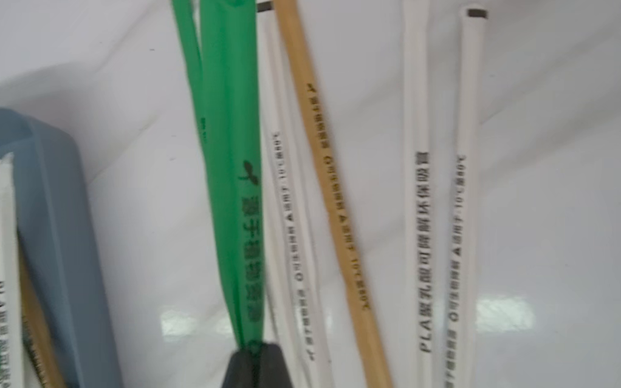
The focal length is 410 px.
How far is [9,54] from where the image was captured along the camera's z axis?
23.7 cm

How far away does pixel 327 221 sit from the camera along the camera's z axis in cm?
21.9

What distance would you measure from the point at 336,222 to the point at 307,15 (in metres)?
0.10

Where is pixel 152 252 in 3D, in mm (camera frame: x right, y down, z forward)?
(-92, 31, 228)

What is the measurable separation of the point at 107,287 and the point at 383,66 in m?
0.19

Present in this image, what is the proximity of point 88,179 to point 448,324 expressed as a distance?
0.21 m

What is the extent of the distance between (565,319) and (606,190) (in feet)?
0.19

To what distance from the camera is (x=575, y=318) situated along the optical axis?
0.685 feet

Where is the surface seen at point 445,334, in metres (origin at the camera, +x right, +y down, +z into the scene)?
(0.062, 0.061, 0.211)

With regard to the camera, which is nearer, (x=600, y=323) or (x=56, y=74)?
(x=600, y=323)

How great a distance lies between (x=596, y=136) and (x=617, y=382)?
102 millimetres

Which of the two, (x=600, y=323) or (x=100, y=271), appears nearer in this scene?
(x=600, y=323)

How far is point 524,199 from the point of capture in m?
0.21

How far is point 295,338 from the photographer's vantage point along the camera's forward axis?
8.65 inches

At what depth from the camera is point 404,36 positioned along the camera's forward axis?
0.701 ft

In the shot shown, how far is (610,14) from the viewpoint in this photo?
0.673ft

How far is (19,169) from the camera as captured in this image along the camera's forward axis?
0.23 m

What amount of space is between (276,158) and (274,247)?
44mm

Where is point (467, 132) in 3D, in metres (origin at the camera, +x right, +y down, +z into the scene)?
(0.074, -0.029, 0.210)

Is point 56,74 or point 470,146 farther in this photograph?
point 56,74

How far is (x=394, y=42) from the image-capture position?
0.21 metres
